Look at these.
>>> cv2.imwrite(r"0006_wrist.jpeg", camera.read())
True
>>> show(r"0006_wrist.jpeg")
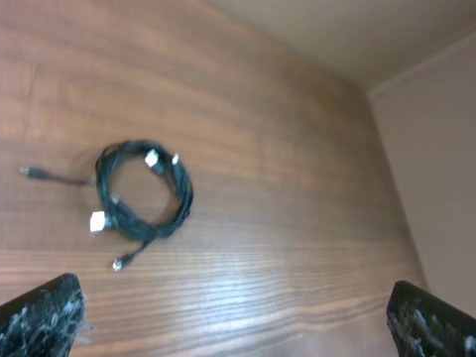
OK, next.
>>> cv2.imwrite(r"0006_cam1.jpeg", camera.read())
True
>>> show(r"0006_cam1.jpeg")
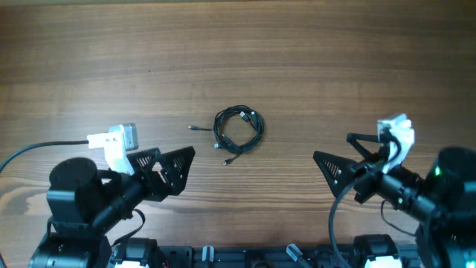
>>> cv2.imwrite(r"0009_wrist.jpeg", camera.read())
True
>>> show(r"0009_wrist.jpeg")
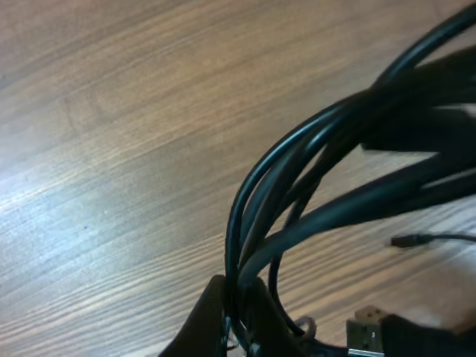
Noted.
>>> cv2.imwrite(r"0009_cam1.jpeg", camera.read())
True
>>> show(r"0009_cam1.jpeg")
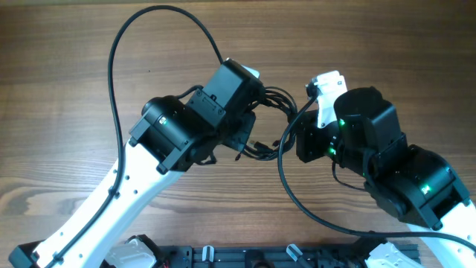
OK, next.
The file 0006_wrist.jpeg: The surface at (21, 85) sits thirty-seven centimetres from the camera.
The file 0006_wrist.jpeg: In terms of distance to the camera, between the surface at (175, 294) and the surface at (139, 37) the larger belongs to the surface at (139, 37).
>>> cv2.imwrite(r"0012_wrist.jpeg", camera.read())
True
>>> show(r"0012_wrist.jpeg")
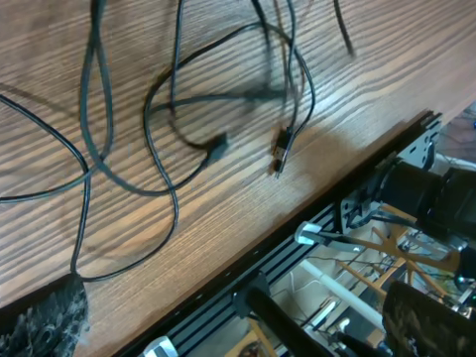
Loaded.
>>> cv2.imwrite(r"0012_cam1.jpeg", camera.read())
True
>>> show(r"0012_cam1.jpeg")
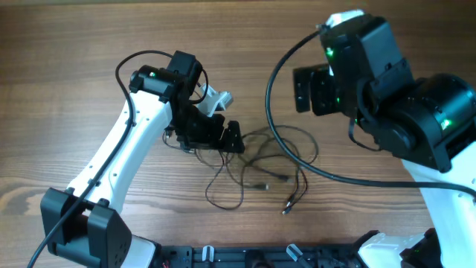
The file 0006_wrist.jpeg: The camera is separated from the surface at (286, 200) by sixty-one centimetres.
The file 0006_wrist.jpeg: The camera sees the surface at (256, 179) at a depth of fifty-eight centimetres.
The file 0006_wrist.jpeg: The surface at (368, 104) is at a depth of one hundred seven centimetres.
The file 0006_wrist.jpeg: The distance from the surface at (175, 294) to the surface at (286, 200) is twenty-nine centimetres.
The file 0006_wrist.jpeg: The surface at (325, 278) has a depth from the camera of sixty-one centimetres.
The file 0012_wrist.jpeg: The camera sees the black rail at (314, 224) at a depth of thirty-nine centimetres.
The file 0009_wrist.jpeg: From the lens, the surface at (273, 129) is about thirty-nine centimetres away.
